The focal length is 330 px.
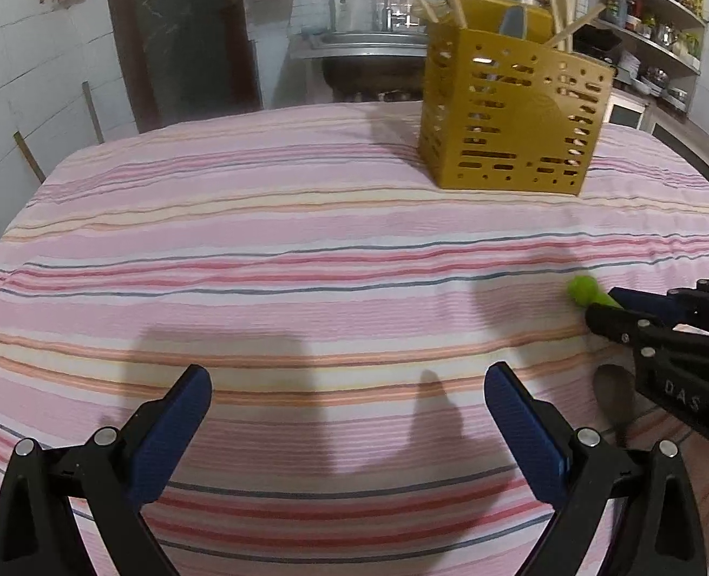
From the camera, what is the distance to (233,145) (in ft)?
0.990

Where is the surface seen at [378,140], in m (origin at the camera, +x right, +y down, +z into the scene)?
(0.024, -0.143, 0.304)

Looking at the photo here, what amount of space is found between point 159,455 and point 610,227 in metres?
0.326

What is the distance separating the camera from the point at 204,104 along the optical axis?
51.28 inches

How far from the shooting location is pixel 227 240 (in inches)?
8.20

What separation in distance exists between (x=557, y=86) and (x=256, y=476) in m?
0.308

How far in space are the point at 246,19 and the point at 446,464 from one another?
158.6 cm

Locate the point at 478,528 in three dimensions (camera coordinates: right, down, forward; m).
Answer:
(0.050, 0.097, 0.101)

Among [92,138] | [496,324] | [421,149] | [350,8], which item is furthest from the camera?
[92,138]

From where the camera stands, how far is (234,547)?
0.096m

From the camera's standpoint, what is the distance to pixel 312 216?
22.4cm

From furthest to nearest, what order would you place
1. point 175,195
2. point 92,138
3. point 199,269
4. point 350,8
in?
point 92,138 > point 350,8 > point 175,195 > point 199,269

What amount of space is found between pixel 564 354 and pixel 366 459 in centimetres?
11.7

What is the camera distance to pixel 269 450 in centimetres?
12.6

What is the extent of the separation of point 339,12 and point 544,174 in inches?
51.05

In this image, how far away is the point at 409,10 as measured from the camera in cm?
103.2

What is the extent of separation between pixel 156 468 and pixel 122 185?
30.1 centimetres

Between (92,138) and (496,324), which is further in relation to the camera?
(92,138)

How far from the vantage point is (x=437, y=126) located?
0.782 feet

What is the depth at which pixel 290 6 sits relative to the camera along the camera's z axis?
3.299 feet

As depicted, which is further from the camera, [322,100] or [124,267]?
[322,100]

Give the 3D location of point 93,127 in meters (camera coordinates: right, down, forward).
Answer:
(-1.310, -0.791, 1.146)

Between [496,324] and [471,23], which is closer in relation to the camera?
[496,324]
